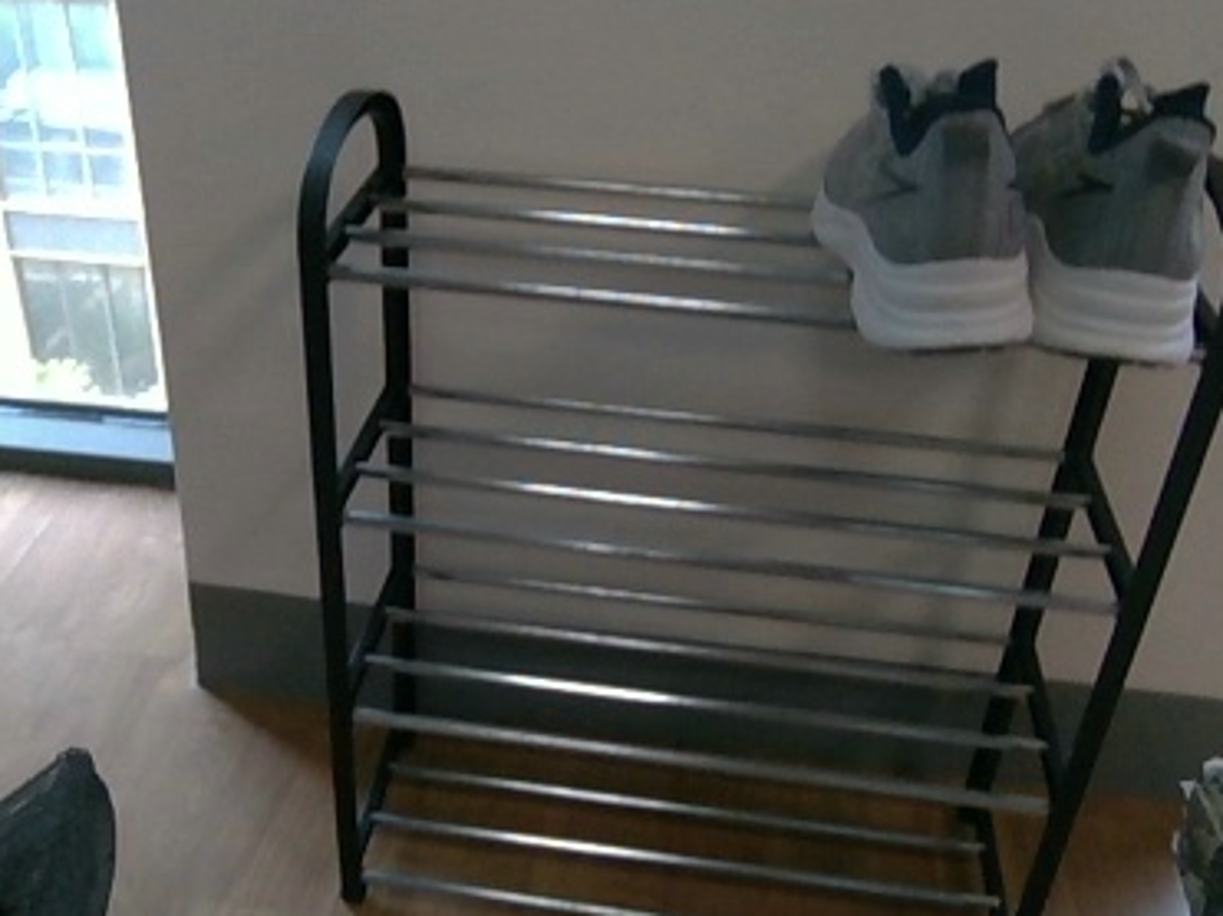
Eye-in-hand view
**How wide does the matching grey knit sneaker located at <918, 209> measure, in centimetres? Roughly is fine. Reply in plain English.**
A gripper closing on the matching grey knit sneaker located at <918, 209> needs an opening of about 10 cm.

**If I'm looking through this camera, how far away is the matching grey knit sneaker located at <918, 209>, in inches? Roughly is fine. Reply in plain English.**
Looking through the camera, the matching grey knit sneaker located at <918, 209> is about 24 in away.

